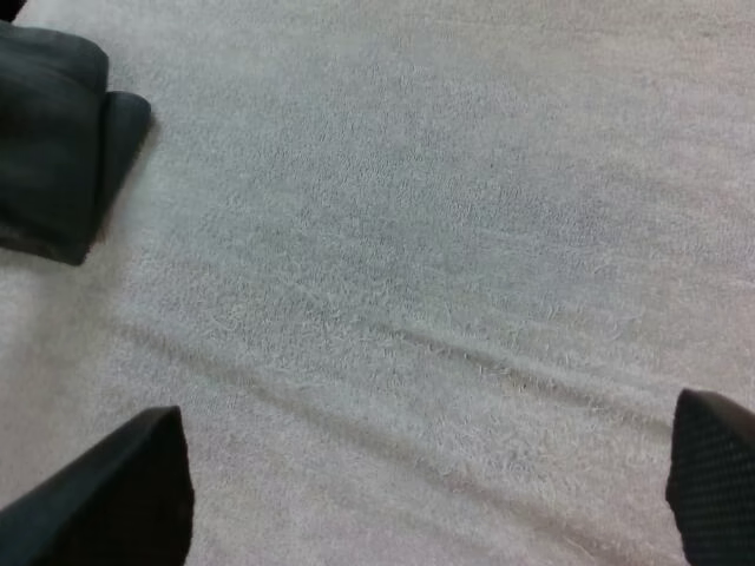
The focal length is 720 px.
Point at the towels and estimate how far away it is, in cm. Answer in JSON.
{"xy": [53, 142], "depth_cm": 54.5}
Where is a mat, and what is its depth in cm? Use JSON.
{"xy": [448, 343], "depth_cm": 43.4}
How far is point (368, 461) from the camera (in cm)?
42.0
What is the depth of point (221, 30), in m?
0.61
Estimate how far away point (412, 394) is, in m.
0.43
